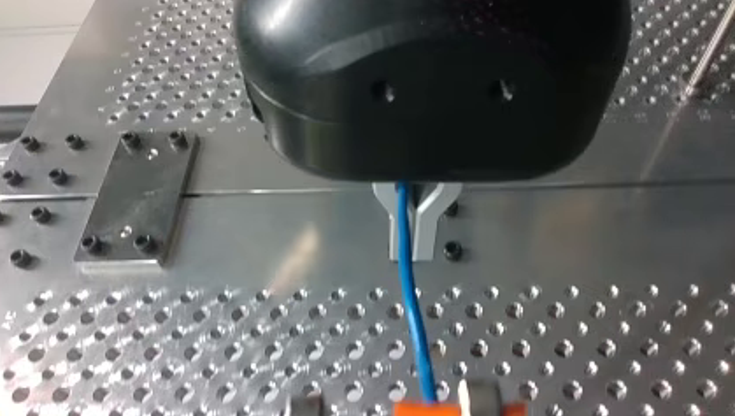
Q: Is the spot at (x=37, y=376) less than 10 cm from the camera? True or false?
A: false
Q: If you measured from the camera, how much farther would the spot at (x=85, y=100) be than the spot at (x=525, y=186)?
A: 7.0 cm
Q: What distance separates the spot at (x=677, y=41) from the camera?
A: 38.8 cm
